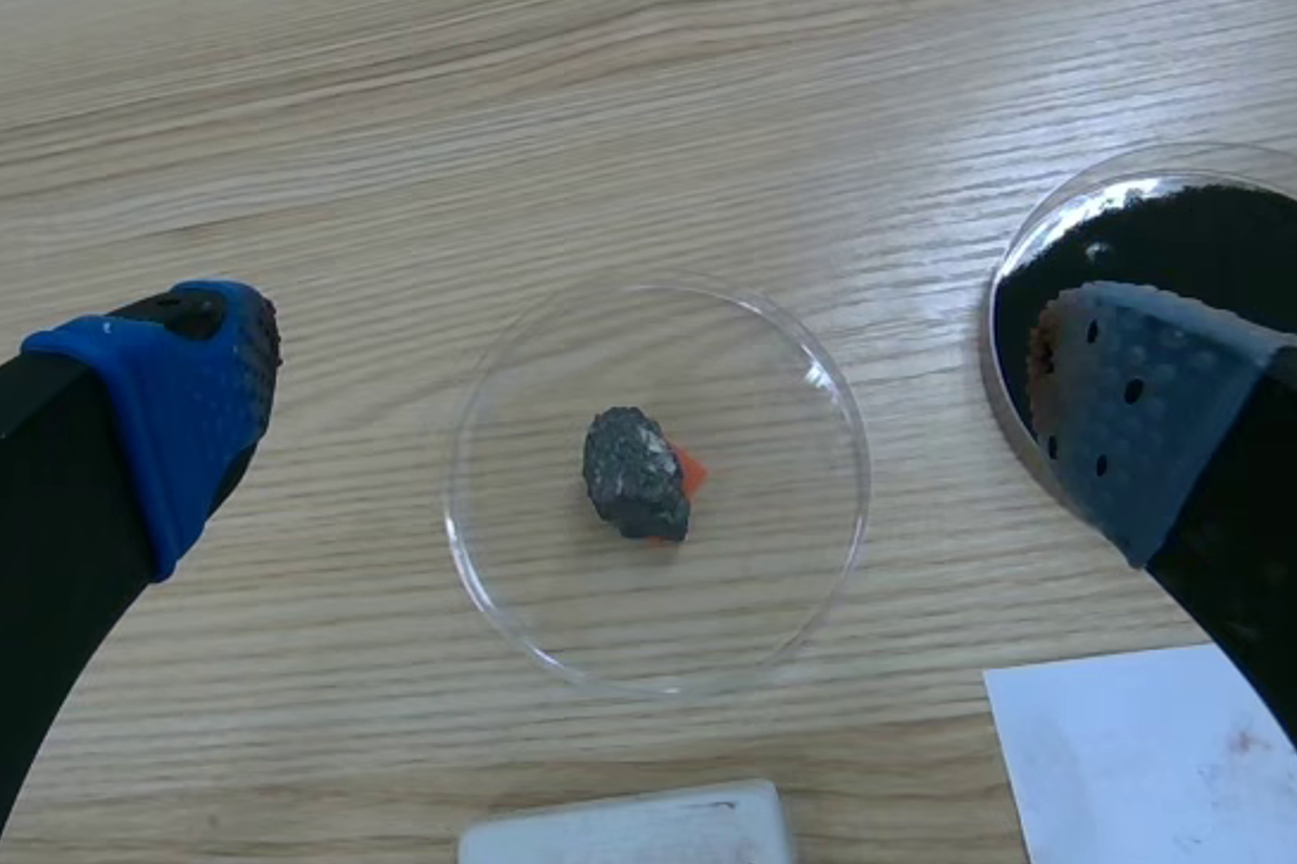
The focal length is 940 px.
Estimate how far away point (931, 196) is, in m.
0.218
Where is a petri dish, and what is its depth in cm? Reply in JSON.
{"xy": [698, 615], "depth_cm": 19.7}
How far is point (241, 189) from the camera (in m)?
0.258
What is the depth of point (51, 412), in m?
0.076
